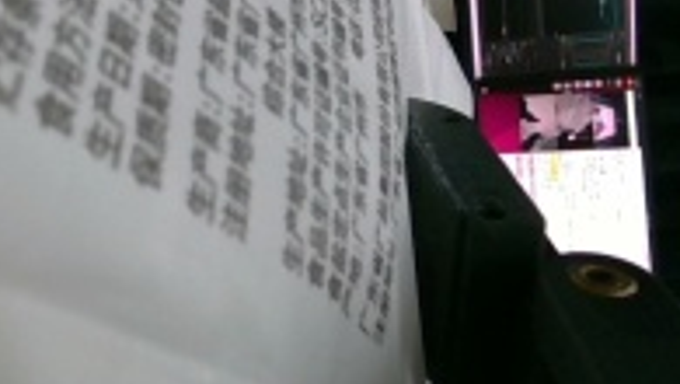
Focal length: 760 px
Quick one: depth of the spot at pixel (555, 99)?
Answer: 387 cm
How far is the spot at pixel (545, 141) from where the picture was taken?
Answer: 390 cm
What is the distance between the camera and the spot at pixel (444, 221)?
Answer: 8 cm
